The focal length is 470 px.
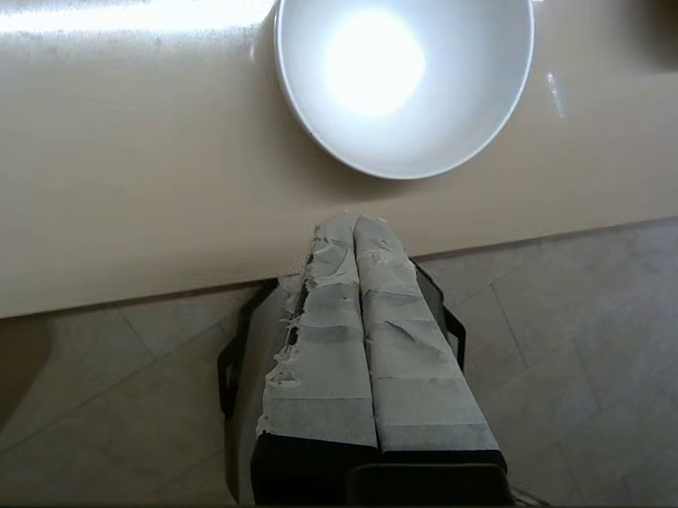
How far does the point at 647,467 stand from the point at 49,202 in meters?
2.237

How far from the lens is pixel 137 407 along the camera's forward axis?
120.4 cm

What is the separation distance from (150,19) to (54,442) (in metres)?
1.288

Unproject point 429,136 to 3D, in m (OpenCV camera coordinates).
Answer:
(0.045, -0.059, 0.242)

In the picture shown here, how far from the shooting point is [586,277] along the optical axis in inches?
58.71

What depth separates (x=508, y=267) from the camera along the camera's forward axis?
140.3 cm

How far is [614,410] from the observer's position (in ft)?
5.566

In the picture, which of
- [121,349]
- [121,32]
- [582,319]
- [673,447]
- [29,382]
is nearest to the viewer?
[121,32]

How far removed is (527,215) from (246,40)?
205mm

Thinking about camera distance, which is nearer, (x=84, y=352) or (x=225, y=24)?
(x=225, y=24)

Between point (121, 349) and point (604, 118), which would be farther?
point (121, 349)

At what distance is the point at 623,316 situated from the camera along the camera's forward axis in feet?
5.184

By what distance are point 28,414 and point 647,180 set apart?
1342 mm

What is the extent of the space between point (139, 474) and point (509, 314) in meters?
1.154

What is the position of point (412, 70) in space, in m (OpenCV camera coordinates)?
(0.038, -0.096, 0.254)

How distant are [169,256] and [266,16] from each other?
137 mm

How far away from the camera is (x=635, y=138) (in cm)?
32.7

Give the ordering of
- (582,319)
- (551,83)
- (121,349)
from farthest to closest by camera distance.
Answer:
(582,319)
(121,349)
(551,83)

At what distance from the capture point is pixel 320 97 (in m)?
0.239

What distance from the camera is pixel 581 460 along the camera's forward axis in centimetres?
172.8

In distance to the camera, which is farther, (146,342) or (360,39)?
(146,342)

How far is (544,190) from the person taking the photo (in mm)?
317

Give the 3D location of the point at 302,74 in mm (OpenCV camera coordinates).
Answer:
(-18, -85, 226)
